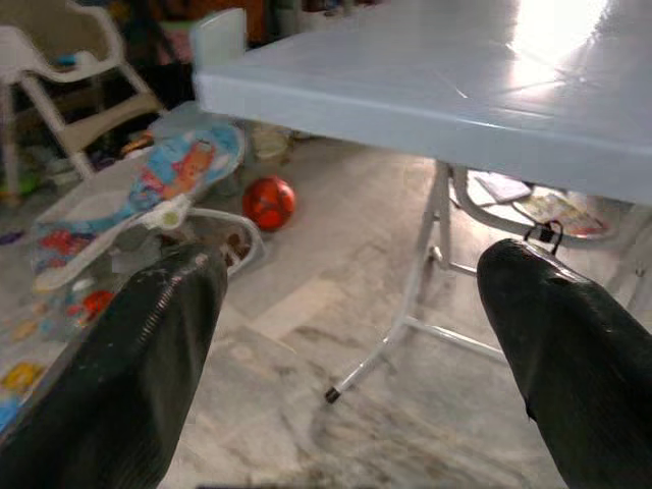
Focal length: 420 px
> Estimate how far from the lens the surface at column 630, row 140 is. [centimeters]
27.0
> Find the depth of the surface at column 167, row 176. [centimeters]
126.9
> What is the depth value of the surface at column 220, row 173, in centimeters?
112.1
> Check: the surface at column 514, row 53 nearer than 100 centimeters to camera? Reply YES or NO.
YES
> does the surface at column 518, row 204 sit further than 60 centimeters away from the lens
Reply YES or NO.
YES
